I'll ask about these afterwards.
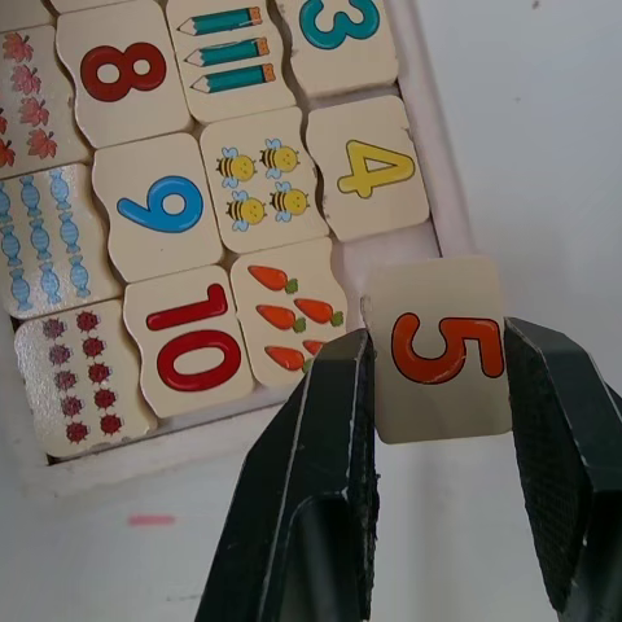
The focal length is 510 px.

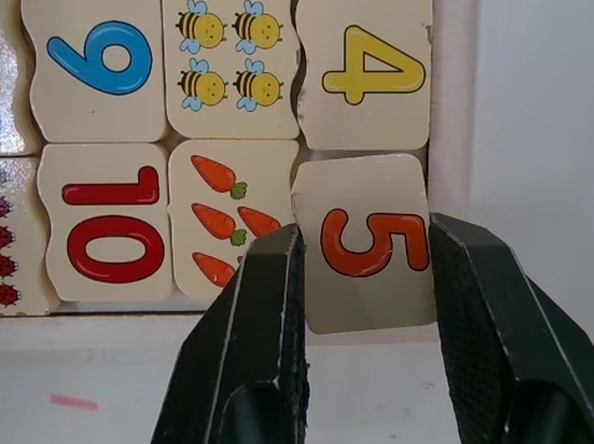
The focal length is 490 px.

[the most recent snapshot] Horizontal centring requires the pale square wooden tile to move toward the right.
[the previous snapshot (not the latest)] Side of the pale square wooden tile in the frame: right.
